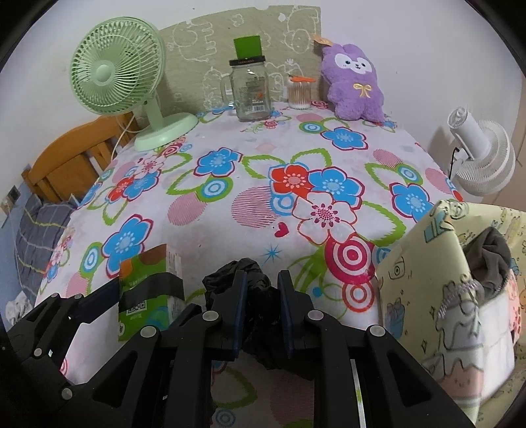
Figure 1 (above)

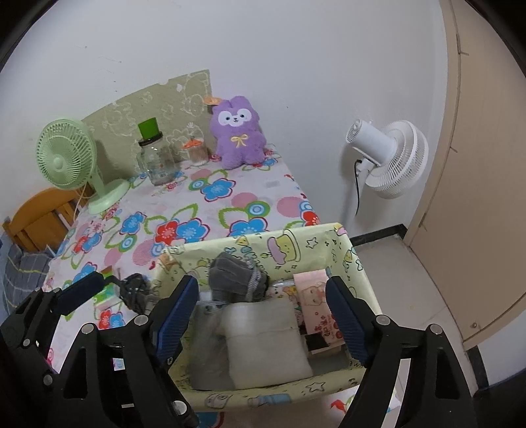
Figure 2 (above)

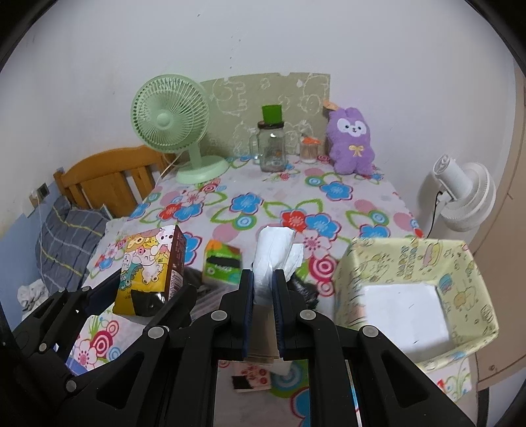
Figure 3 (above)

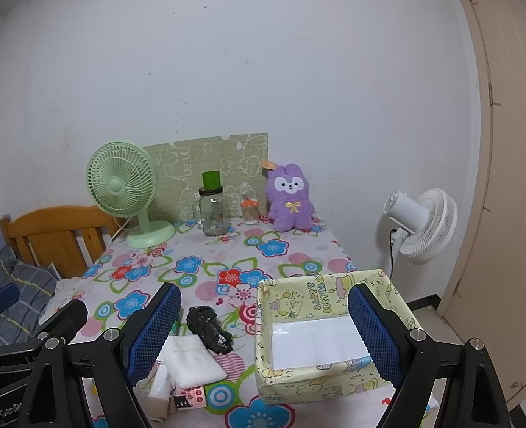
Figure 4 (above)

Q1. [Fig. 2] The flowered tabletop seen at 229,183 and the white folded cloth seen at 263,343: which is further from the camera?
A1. The flowered tabletop.

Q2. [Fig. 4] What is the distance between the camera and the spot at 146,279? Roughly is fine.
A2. Approx. 49cm.

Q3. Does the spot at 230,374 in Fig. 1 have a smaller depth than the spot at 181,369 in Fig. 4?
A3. Yes.

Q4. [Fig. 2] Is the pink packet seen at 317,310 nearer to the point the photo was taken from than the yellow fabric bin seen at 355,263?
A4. No.

